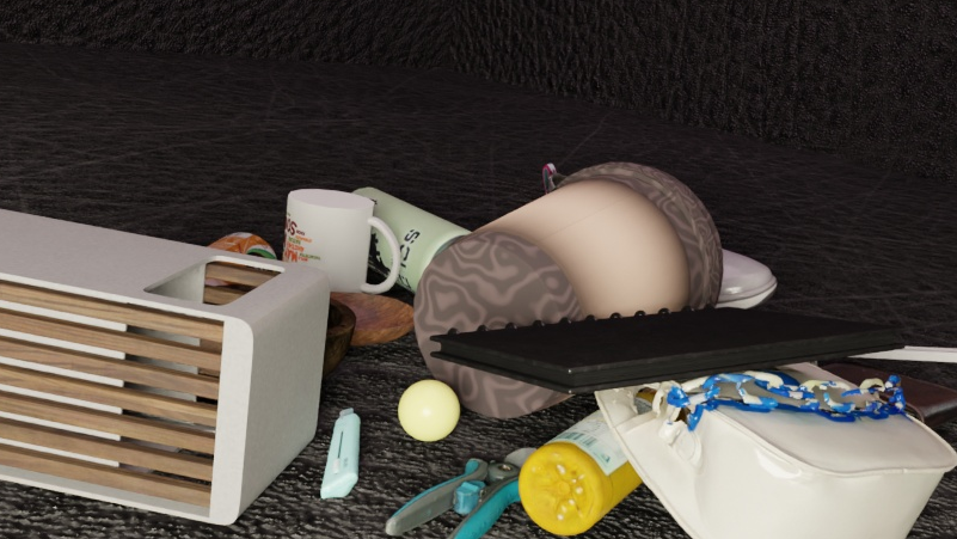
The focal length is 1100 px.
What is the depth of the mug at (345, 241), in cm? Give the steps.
Opposite edges: (283, 245), (400, 245)
Real size ≈ 10.4 cm
Size in pixels = 400 − 283 = 117 px
Depth = focal length × real size ÷ size in pixels = 1100 × 10.4 ÷ 117 = 97.8 cm
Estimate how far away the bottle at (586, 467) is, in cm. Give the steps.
Opposite edges: (525, 511), (622, 450)
Real size ≈ 7.2 cm
Size in pixels = √((622 − 525)² + (511 − 450)²) = 115 px
Depth = focal length × real size ÷ size in pixels = 1100 × 7.2 ÷ 115 = 68.9 cm
